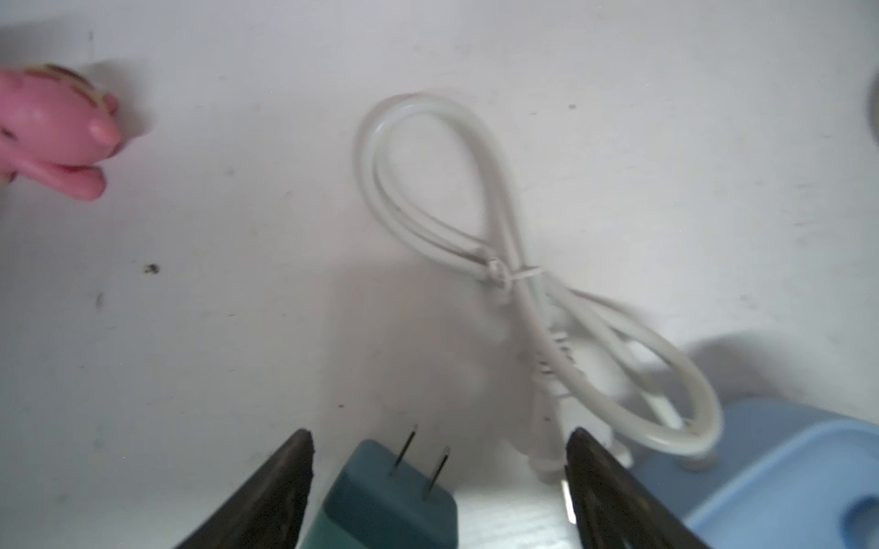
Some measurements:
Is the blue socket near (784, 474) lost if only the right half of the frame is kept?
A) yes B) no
B) no
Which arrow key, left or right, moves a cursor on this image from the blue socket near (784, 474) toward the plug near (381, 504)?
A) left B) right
A) left
